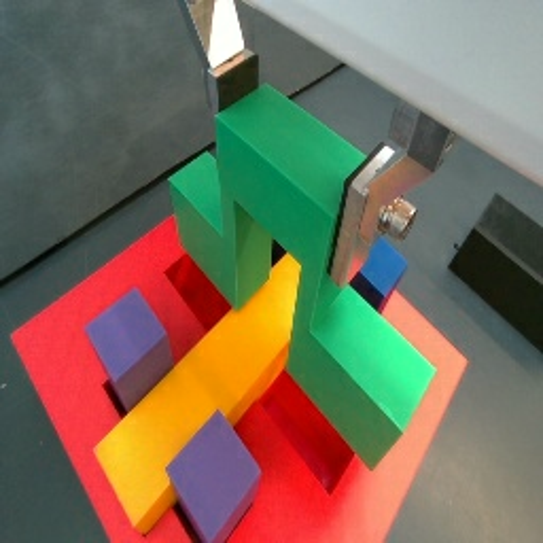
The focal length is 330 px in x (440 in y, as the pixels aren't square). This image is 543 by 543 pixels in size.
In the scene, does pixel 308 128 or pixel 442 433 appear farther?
pixel 442 433

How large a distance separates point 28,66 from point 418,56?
1.136ft

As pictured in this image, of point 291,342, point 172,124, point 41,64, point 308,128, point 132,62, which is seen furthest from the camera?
point 172,124

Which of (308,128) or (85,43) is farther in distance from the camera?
(85,43)

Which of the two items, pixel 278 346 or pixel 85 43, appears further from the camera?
pixel 85 43

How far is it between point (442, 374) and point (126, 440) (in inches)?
8.37

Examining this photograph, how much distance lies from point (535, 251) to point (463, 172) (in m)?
0.126

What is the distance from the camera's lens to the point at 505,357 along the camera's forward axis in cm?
31.8

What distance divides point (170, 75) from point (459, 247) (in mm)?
358

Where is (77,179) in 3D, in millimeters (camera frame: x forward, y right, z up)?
(319, -182, 69)

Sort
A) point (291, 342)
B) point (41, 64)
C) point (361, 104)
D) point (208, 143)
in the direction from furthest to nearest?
1. point (361, 104)
2. point (208, 143)
3. point (41, 64)
4. point (291, 342)

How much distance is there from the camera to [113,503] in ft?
0.594

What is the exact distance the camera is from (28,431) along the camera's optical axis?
9.55 inches

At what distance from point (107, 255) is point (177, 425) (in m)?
0.197

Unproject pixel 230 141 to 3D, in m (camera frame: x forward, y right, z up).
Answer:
(0.139, -0.015, 0.042)

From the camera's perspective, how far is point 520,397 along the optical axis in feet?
0.981

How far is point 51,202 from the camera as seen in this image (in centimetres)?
30.8

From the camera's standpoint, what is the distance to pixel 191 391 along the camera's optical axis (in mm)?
184

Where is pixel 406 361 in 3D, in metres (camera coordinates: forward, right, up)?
(0.153, 0.065, -0.030)

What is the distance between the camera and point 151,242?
0.266 meters

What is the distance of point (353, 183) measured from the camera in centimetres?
10.4

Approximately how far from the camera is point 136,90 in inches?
13.64

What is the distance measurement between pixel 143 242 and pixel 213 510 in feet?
0.577
